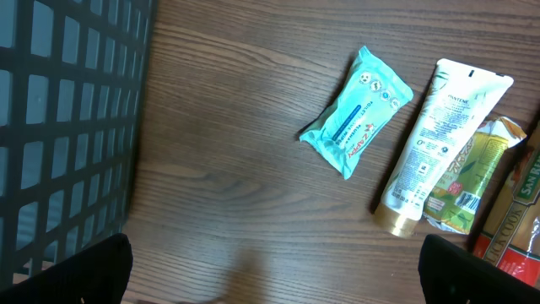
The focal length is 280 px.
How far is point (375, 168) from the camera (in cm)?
34.9
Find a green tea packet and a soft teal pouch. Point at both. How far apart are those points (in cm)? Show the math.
Green tea packet: at (452, 202), depth ≈ 30.3 cm
Soft teal pouch: at (340, 134), depth ≈ 31.0 cm
Gap across the image ≈ 14.6 cm
Depth gap = 31.0 - 30.3 = 0.7 cm
Straight-line distance = √(gap across the image² + depth gap²) = √(14.6² + 0.7²) = 14.6 cm
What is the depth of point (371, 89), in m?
0.304
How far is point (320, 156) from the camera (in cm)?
34.6
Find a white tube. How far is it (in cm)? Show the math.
Position in the image: (467, 89)
Edge pixels: (376, 220), (478, 68)
Size in pixels = √((478 - 376)² + (220 - 68)²) = 183 px
Physical size ≈ 21.0 cm
Depth = focal length · physical size / size in pixels = 280 · 21.0 / 183 = 32.1 cm
